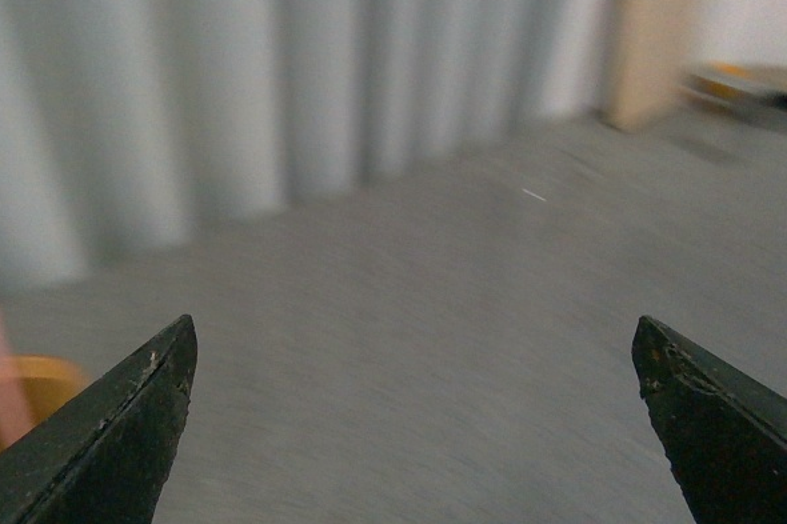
**Question:** If I want the jaws centered on the salmon-pink chopstick vertically in the wrist view, how far up or down do I go?
**Answer:** 17.6 centimeters down

**Question:** Need the left-right offset of the salmon-pink chopstick wrt the fingertips.
**Answer:** 20.6 centimeters to the left

**Question:** Ignoring left-right and up-down, how far ahead of the fingers along the gripper's pointing direction is the salmon-pink chopstick?
**Answer:** ~12.2 centimeters

